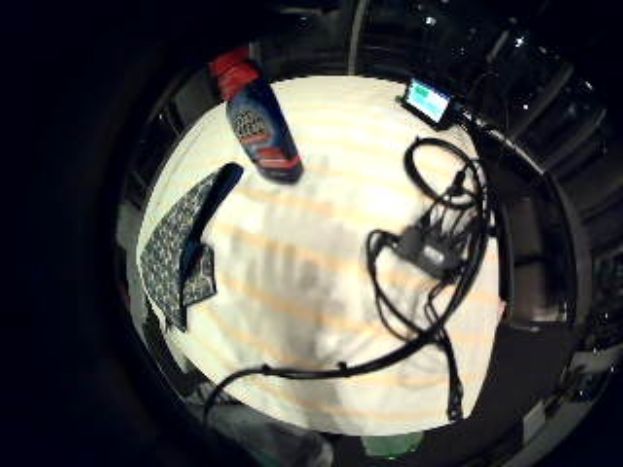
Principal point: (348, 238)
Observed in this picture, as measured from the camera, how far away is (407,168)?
203 millimetres

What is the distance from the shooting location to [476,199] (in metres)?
0.18

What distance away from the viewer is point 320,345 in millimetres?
144

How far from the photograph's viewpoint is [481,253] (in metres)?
0.15

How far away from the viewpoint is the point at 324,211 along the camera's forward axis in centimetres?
18.6

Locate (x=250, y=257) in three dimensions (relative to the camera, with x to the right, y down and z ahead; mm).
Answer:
(-128, 25, 169)

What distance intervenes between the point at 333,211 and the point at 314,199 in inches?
1.27

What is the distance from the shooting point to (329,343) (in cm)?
14.4

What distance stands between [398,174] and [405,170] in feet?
0.06

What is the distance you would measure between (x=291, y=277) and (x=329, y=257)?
52 mm

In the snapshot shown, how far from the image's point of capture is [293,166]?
16.9 centimetres

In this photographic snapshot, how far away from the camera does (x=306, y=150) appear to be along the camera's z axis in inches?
8.52

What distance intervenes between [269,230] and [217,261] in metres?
0.10

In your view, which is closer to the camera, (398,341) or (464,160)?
(398,341)

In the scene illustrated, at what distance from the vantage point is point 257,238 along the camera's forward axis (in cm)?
17.6

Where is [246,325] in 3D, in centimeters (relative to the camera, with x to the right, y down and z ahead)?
(-13.1, 11.3, 14.5)

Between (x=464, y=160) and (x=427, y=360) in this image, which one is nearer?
(x=427, y=360)

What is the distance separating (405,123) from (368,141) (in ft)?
0.38

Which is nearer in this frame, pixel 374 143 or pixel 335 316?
pixel 335 316

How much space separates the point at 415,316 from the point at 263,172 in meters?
0.28

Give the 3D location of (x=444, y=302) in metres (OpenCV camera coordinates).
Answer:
(0.120, 0.080, 0.153)
